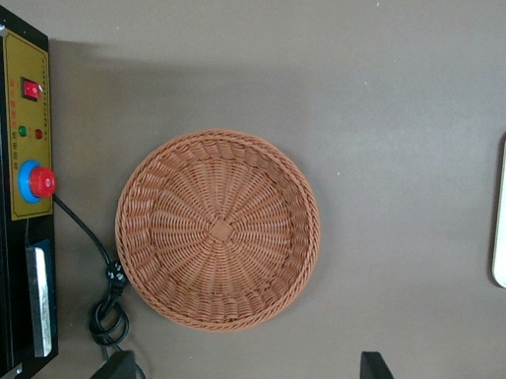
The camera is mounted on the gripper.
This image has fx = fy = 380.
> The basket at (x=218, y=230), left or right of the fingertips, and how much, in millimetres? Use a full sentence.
The left/right gap between the gripper fingers and the basket at (x=218, y=230) measures 79 mm left.
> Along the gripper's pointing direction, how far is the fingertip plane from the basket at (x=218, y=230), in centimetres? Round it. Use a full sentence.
The forward offset of the basket at (x=218, y=230) from the gripper's fingertips along the gripper's axis is 43 cm.
